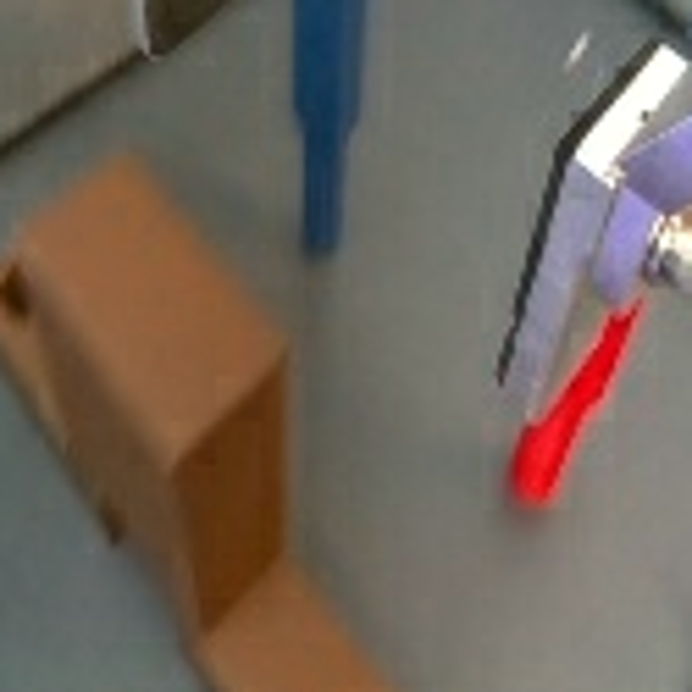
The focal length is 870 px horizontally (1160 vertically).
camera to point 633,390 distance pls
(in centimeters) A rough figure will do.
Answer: 30 centimeters
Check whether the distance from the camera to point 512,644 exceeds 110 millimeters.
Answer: yes
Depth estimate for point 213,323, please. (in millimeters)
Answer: 180 millimeters
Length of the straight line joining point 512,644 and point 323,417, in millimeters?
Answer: 80 millimeters
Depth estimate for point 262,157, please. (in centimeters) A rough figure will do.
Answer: 34 centimeters
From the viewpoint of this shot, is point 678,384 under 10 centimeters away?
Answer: no
